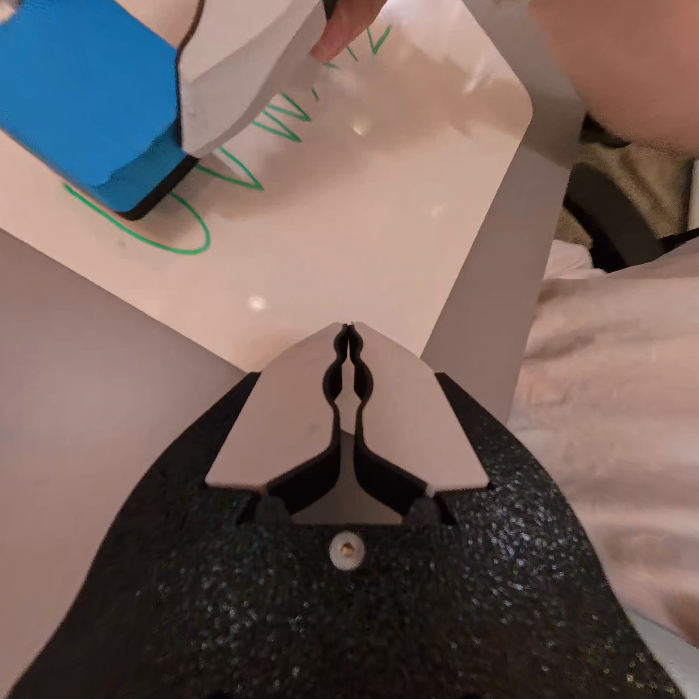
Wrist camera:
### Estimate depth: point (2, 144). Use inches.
4

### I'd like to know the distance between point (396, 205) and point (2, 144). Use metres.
0.18

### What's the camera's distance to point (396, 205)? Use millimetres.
184

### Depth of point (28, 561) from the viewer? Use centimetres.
10

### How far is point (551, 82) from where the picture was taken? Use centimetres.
28

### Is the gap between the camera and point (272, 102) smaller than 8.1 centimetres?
no

